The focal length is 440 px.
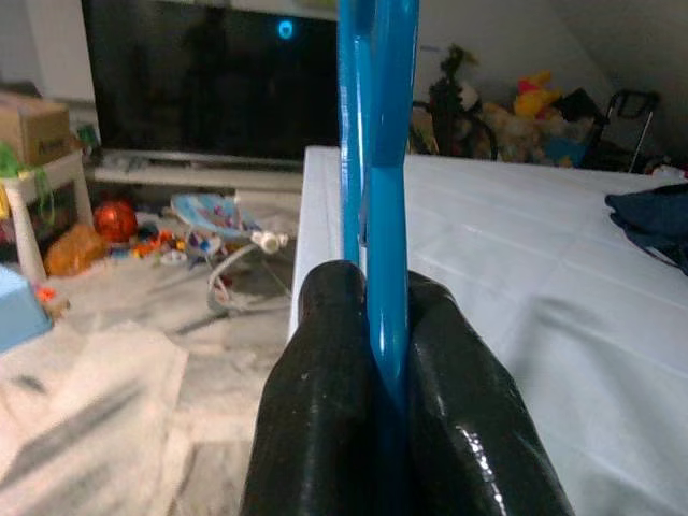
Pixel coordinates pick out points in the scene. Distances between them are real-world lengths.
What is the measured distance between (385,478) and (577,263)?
383 millimetres

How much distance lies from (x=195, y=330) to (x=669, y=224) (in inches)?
47.36

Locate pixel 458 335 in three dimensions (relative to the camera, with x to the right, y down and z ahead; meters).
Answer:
(0.017, 0.012, 0.068)

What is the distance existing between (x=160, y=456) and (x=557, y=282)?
0.90m

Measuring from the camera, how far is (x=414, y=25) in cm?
7.0

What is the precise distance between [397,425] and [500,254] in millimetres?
351

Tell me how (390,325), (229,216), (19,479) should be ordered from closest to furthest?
(390,325) < (19,479) < (229,216)

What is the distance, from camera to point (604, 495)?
0.17 m

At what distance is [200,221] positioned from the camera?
4.238ft

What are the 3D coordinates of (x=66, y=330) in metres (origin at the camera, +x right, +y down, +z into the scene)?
(-0.821, 0.218, 1.273)

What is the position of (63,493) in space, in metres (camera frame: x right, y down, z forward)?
(-0.547, 0.459, 0.843)

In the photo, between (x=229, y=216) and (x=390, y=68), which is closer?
(x=390, y=68)

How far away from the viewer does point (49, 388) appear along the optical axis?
107.6cm

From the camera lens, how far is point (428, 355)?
0.213 ft

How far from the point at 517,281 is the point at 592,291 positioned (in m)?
0.06

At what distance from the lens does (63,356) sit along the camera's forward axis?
1.18 meters

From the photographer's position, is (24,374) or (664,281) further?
(24,374)

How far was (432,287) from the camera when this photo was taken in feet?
0.27

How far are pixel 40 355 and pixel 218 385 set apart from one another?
506mm

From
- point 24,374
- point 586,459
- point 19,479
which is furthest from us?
point 24,374

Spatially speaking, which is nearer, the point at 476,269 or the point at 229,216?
the point at 476,269

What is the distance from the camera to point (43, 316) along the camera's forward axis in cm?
125.9

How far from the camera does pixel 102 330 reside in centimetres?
128.1
